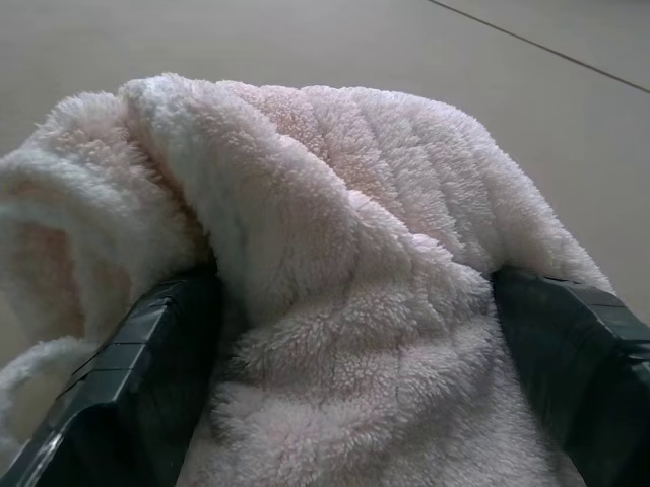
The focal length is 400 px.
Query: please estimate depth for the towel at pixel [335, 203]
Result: I'd say 3.0 inches.
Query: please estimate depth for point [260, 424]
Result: I'd say 2.7 inches.
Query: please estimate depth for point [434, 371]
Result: I'd say 2.9 inches.
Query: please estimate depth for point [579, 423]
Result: I'd say 2.8 inches.
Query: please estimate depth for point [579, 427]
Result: I'd say 2.8 inches.
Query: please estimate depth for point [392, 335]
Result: I'd say 3.0 inches.
